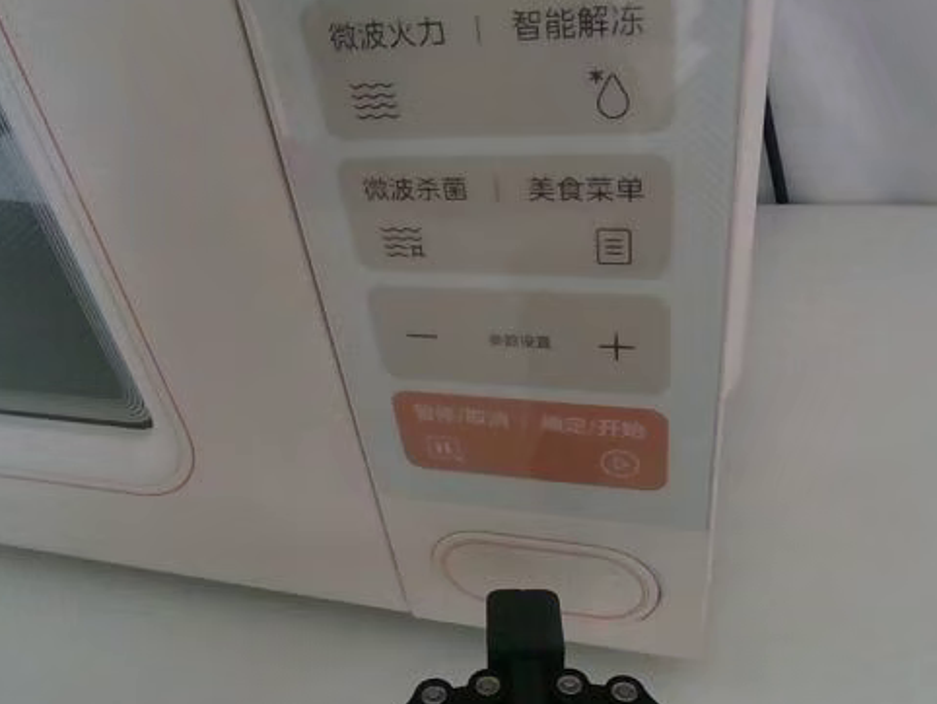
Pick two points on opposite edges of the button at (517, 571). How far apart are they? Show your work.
Real size ≈ 5.6 cm
Edges: (434, 560), (660, 592)
Size in pixels = √((660 − 434)² + (592 − 560)²) = 228 px
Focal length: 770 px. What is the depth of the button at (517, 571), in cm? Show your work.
Depth = focal length × real size / size in pixels = 770 × 5.6 / 228 = 18.9 cm
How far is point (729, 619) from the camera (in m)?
0.225
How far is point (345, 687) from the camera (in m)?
0.220
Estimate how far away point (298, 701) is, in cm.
21.8
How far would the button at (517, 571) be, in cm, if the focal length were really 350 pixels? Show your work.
Depth = focal length × real size / size in pixels = 350 × 5.6 / 228 = 8.6 cm
